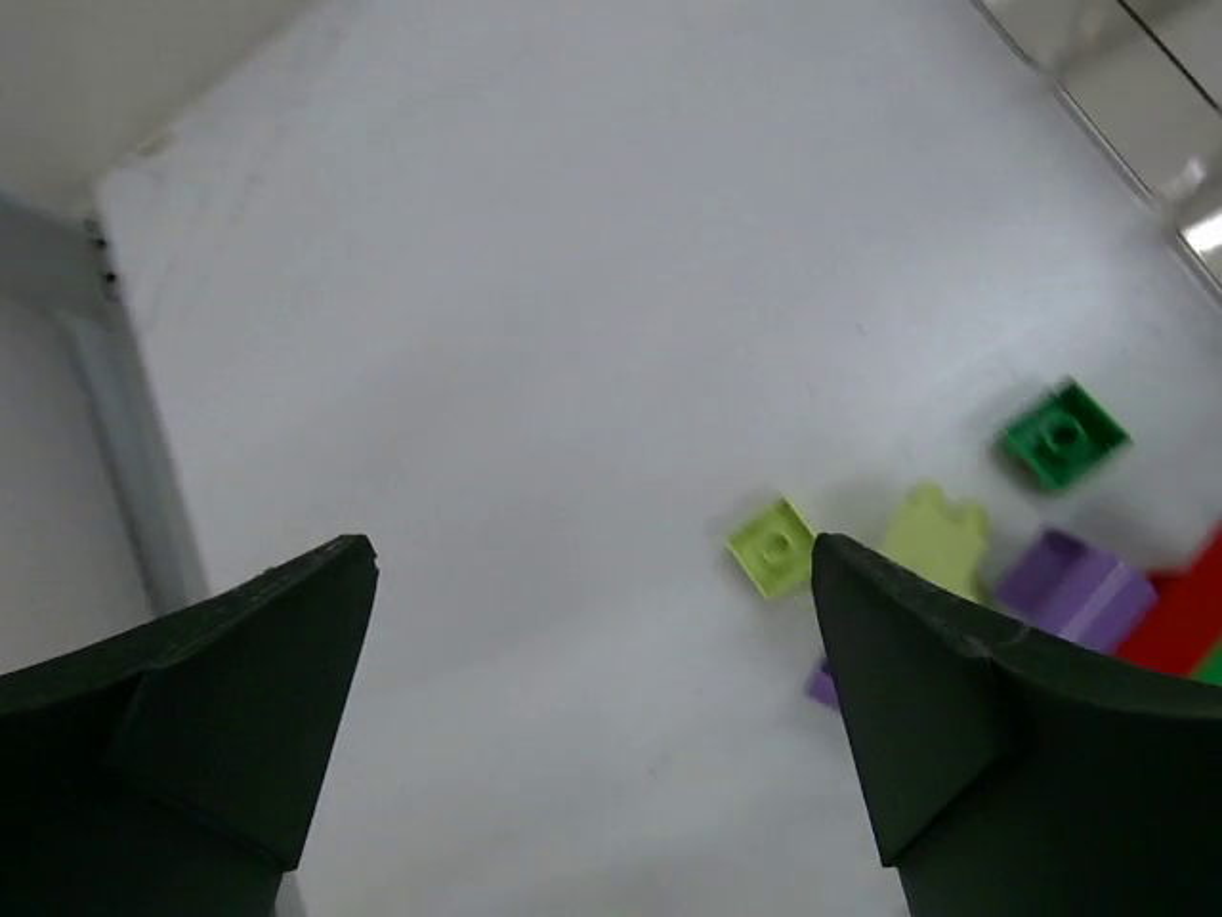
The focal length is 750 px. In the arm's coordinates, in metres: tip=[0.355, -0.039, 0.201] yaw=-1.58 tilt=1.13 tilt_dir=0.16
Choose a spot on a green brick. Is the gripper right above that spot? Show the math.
Green brick: at (1066, 434)
Going straight down, the gripper lands at: (751, 590)
Offset right in the image ≈ 0.123 m
Offset up in the image ≈ 0.053 m
Image right, in the arm's axes = (cos(yaw), sin(yaw)) = (cos(-1.58), sin(-1.58)) = (-0.009, -1.000)
Image up, in the arm's axes = (-sin(yaw), cos(yaw)) = (1.000, -0.009)
Move = offset right × image right + offset up × image up = 0.123 × (-0.009, -1.000) + 0.053 × (1.000, -0.009) = (0.052, -0.123) m
Target = tip + move = (0.355, -0.039) + (0.052, -0.123) = (0.407, -0.162) m
Length of the move = √(0.052² + (-0.123)²) = 0.134 m
Lined up (within 0.02 m)? 0.134 ≥ 0.02, so no
